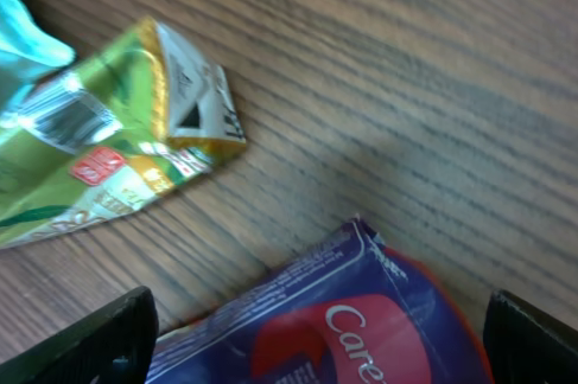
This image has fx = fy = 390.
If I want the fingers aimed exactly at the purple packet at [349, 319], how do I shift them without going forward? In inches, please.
Right: 0.3 inches, then down: 0.3 inches.

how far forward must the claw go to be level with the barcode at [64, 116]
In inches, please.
Approx. 1.3 inches.

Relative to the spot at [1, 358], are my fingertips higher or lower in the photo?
Higher.

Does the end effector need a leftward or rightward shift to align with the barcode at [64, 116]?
Left.

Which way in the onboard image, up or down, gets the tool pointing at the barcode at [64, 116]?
Up.

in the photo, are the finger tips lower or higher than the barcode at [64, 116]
Lower.

